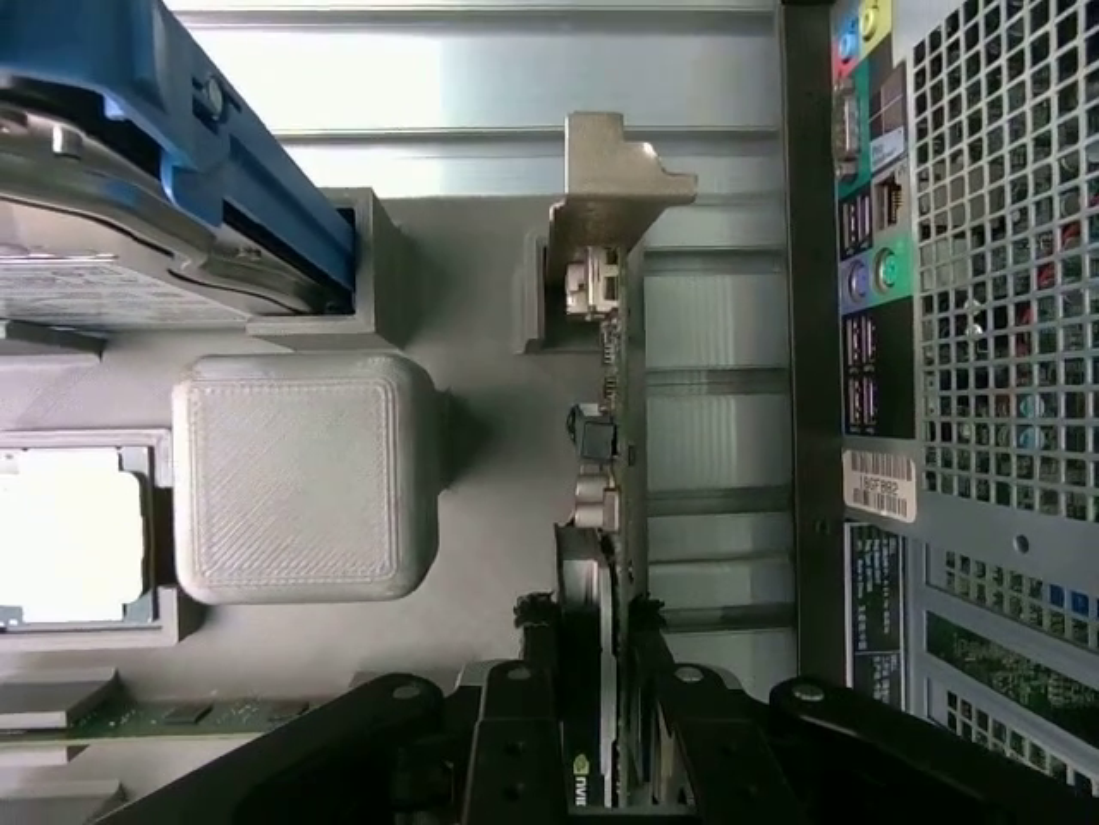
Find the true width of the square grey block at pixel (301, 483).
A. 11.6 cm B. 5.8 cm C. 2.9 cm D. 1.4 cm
C. 2.9 cm
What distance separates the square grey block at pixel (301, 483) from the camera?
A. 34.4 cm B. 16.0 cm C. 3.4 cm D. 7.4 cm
D. 7.4 cm
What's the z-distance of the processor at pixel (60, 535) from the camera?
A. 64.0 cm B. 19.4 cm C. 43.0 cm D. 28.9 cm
B. 19.4 cm
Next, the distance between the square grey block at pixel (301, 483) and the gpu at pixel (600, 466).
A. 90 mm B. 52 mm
A. 90 mm
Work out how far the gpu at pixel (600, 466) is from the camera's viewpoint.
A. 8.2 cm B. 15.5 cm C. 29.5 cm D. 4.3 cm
B. 15.5 cm
